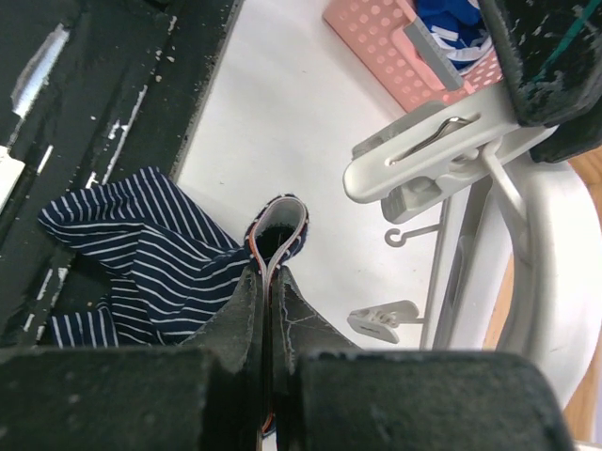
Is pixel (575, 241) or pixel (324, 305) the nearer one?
Pixel (575, 241) sits closer.
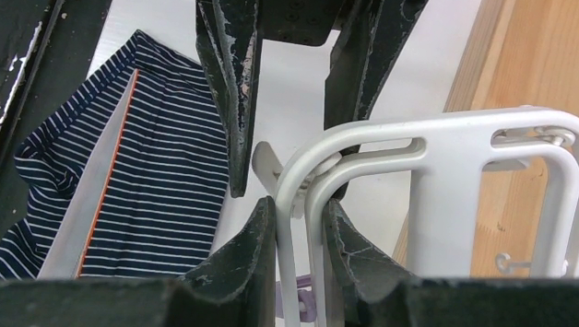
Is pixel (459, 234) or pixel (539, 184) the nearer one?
Pixel (459, 234) sits closer.
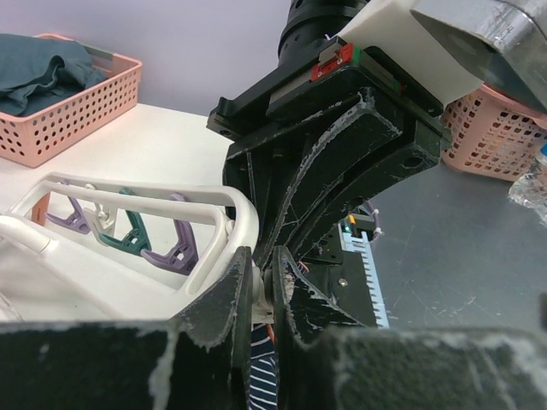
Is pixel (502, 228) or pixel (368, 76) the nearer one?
Pixel (368, 76) sits closer.
